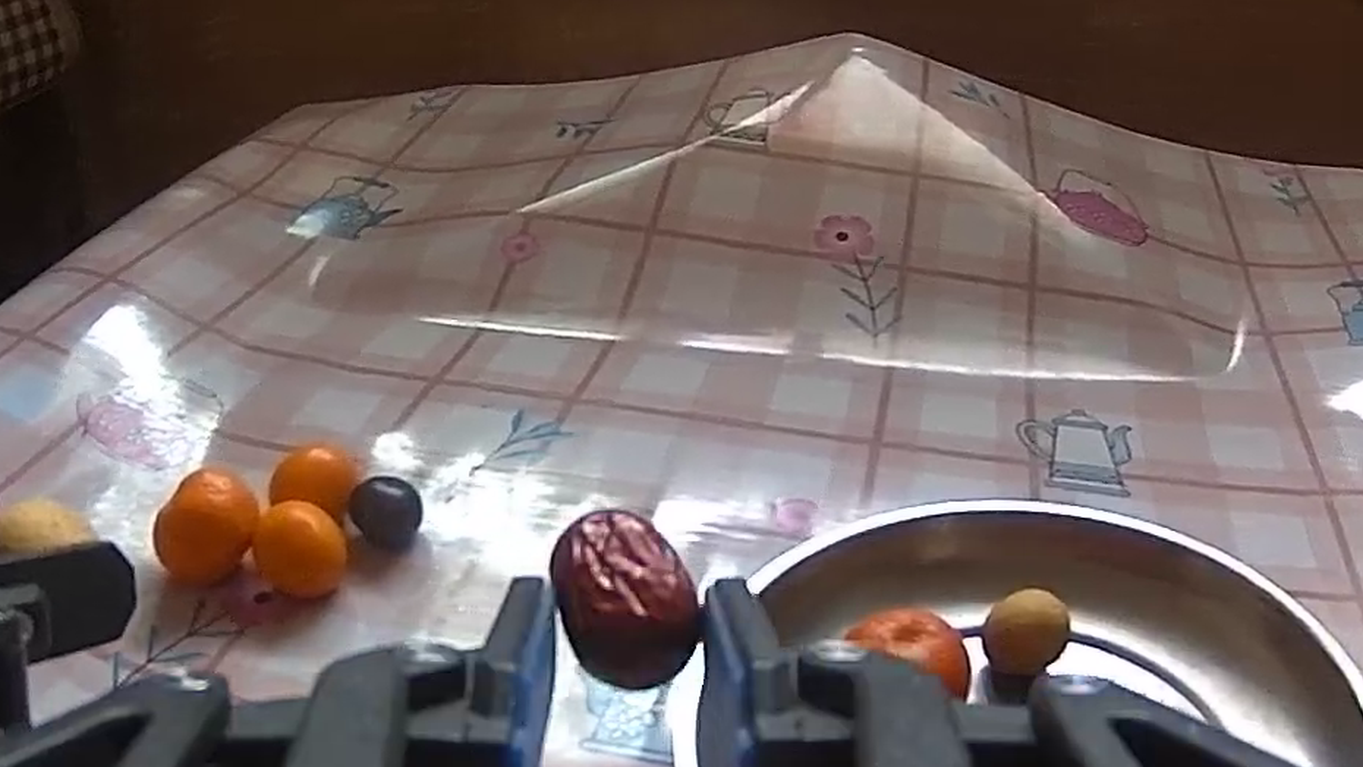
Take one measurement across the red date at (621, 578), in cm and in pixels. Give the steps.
Physical size ≈ 2.4 cm
Opposite edges: (598, 510), (657, 685)
Size in pixels = √((657 - 598)² + (685 - 510)²) = 185 px
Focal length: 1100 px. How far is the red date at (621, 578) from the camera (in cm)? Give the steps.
Distance = focal length · physical size / size in pixels = 1100 · 2.4 / 185 = 14.3 cm
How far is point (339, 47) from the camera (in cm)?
106.9
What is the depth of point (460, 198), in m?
0.56
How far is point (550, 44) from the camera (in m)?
1.03
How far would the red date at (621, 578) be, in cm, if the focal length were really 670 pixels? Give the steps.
Distance = focal length · physical size / size in pixels = 670 · 2.4 / 185 = 8.7 cm
